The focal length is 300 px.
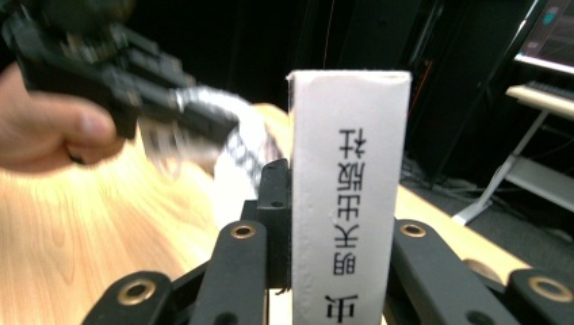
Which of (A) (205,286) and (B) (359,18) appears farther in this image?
(B) (359,18)

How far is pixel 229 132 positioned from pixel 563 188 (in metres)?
1.924

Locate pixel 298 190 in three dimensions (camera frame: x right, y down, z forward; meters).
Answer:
(0.002, 0.005, 0.056)

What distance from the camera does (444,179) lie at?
1.768 m

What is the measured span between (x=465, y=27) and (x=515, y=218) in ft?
3.778

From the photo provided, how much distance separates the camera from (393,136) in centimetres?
5.3

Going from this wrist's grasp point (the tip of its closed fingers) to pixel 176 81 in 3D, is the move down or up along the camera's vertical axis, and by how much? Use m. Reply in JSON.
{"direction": "up", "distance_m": 0.062}

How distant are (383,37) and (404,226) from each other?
1.502 m

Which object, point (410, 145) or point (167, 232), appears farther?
point (410, 145)

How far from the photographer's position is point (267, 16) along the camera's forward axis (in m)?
1.363

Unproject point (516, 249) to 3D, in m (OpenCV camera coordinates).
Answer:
(1.178, 0.449, 1.496)

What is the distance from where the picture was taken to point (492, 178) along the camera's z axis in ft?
5.355

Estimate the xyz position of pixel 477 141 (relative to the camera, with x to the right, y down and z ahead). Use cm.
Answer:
(103.2, -11.2, 158.4)

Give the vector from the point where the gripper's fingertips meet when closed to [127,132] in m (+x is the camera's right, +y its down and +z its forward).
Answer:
(-0.116, -0.027, 0.086)

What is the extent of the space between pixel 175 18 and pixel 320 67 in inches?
27.98

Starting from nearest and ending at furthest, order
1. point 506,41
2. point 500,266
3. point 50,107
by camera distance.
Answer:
1. point 50,107
2. point 500,266
3. point 506,41

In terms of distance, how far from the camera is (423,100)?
177.1 cm

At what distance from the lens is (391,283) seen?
0.219 feet

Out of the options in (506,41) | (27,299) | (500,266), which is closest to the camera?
(27,299)

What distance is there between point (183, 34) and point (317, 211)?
1.306 meters

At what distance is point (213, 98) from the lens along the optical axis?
7.69 inches

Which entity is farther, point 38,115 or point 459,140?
point 459,140

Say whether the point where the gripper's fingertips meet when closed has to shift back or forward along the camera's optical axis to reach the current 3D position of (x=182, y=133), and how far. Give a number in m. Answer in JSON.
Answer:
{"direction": "forward", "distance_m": 0.085}

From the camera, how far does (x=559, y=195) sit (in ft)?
4.856

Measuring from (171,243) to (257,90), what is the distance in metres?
1.307

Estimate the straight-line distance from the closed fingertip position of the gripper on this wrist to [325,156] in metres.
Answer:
0.059

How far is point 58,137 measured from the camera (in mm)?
190
